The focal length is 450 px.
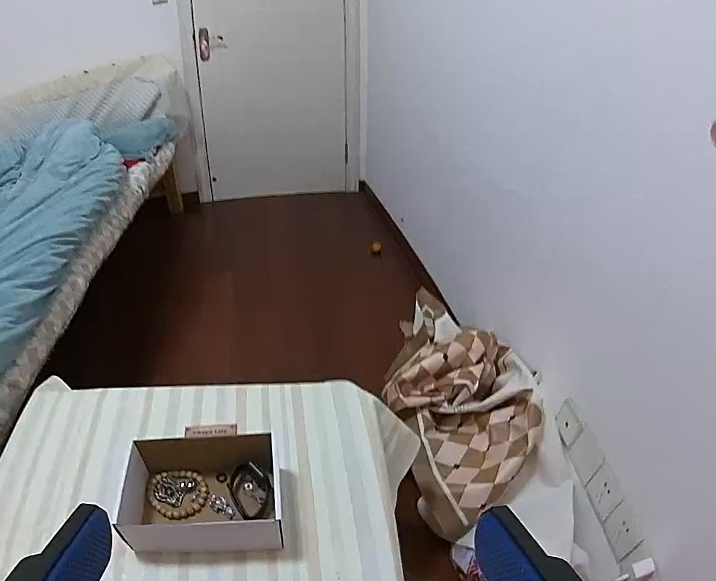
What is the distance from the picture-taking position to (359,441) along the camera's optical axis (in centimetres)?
58.5

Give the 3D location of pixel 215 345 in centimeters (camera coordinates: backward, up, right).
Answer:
(-144.4, -17.6, -47.7)

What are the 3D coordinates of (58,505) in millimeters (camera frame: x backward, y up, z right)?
(-440, -268, -389)

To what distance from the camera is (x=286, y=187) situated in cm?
264.5

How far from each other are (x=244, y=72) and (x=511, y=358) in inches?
79.12

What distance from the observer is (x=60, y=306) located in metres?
0.860

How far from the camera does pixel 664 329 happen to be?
60.7 cm

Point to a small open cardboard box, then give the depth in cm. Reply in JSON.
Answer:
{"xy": [209, 533], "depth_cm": 39.8}

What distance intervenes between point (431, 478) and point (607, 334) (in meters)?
0.453

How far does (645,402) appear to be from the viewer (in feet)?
2.104

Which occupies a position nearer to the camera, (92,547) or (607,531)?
(92,547)

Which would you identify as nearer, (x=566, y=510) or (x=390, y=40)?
(x=566, y=510)

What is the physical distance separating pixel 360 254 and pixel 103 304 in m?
1.134

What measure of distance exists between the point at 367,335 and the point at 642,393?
1.004 meters

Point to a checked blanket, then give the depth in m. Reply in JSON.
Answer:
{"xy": [471, 411], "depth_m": 0.954}

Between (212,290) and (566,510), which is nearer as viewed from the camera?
(566,510)

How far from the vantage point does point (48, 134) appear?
5.281 ft

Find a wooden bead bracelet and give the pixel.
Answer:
[180,489]

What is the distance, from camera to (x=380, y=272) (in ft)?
6.276

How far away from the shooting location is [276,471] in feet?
1.480
